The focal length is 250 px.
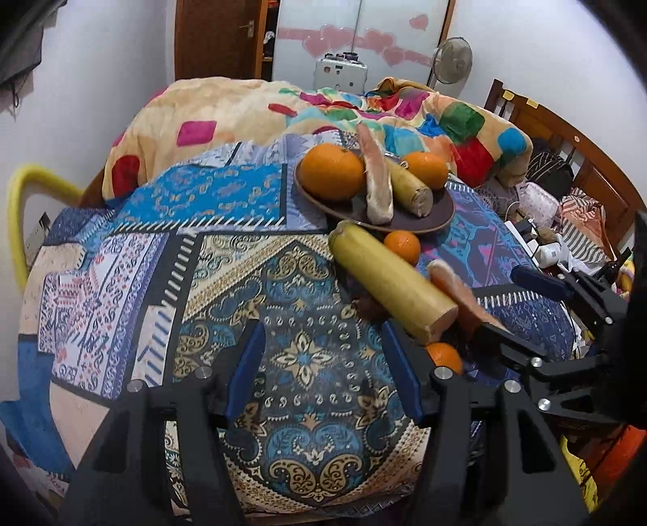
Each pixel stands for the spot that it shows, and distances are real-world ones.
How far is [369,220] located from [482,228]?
17.5 centimetres

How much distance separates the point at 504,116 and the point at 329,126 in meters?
1.481

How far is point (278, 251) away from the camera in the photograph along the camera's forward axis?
0.214 m

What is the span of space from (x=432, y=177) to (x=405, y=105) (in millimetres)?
767

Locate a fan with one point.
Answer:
(453,61)

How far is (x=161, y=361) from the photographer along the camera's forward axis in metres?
0.131

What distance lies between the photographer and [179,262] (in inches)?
7.54

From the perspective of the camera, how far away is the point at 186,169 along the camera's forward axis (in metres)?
0.361

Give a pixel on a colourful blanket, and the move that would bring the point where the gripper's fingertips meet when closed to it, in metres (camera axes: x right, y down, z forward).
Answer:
[243, 109], offset (-0.203, -0.414, 0.386)

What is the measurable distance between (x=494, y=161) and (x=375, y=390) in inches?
27.44

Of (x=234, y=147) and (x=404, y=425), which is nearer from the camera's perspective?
(x=404, y=425)

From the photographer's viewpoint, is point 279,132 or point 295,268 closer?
point 295,268

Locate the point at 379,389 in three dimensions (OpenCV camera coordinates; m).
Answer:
(0.034, 0.080, 0.139)

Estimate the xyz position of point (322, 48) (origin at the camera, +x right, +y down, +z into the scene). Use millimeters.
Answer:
(-14, -1668, 1421)

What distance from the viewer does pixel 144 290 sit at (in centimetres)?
16.5

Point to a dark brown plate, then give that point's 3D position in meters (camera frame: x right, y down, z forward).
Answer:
(437, 219), at (0.124, -0.046, 0.252)

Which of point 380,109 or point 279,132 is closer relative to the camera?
point 279,132

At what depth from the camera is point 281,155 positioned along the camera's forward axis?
0.442 metres

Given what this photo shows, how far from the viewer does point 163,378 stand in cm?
12.4

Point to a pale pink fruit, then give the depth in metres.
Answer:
[378,190], 0.225 metres

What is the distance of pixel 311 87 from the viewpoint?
5.450 ft

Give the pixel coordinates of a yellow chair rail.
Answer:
[15, 212]

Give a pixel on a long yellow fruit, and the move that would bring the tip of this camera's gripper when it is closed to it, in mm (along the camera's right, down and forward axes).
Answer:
[388, 279], offset (42, -23, 26)
